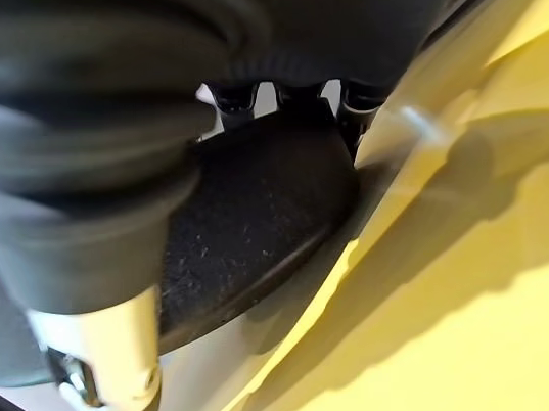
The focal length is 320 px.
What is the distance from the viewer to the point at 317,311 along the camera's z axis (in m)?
0.110

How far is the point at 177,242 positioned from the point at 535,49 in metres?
0.137

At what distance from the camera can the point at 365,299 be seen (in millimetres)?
97

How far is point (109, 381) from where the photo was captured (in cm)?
7.5

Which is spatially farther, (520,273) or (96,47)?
(520,273)

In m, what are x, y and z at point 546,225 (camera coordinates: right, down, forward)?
(0.061, 0.005, 0.072)

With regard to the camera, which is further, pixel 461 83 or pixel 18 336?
pixel 461 83

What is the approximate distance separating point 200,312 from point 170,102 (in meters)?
0.066

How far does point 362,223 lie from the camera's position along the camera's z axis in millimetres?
124

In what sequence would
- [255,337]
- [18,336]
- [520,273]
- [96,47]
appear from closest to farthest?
[96,47] → [520,273] → [18,336] → [255,337]

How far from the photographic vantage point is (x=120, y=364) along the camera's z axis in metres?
0.073

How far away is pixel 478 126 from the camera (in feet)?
0.367

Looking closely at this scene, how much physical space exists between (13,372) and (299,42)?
12.6 cm

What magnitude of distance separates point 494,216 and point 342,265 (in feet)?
0.160

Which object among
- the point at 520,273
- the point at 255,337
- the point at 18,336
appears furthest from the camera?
the point at 255,337

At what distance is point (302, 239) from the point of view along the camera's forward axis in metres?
0.111

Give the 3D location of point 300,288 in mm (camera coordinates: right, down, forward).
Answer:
(10, 33, 124)

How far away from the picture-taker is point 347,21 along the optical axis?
6.8cm

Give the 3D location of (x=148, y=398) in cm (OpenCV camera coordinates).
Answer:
(-3.4, 5.2, 8.4)

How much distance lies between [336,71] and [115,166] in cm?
5.9

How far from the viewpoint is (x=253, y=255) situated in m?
0.102

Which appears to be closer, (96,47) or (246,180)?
(96,47)

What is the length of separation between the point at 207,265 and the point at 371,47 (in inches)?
2.84
